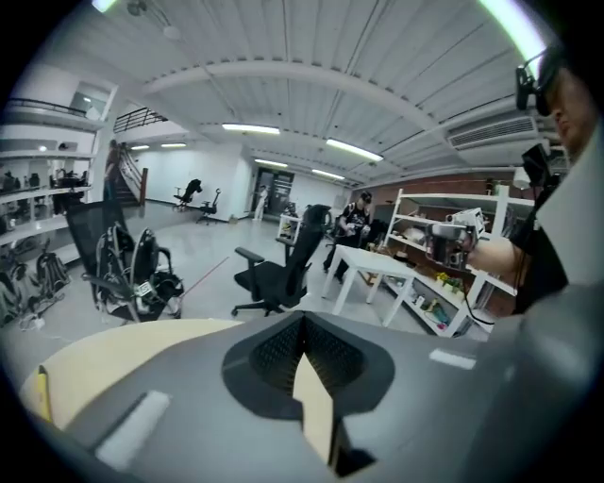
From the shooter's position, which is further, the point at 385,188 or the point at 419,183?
the point at 385,188

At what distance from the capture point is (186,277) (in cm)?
149.5

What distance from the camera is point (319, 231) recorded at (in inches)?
37.09

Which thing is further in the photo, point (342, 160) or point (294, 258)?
point (342, 160)

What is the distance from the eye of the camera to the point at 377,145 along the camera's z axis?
2.630 metres

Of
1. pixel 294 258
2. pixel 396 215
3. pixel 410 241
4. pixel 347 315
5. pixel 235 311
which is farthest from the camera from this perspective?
pixel 396 215

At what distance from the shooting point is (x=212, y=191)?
4.318 meters

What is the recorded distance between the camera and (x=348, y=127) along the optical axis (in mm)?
2323

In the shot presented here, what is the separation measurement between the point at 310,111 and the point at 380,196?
3.367 metres

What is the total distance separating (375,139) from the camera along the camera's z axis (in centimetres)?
241.9

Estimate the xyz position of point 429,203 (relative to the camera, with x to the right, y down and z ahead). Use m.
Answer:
(2.426, -0.706, 2.124)

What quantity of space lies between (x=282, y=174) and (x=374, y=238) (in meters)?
4.575

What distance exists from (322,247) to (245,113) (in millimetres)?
4133

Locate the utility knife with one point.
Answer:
(41,395)

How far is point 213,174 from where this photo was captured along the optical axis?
418.5 cm

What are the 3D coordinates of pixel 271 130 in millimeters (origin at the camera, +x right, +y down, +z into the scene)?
(-590, -2149, 2356)

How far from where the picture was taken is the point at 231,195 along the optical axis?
14.780 ft

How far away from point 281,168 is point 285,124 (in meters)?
3.004
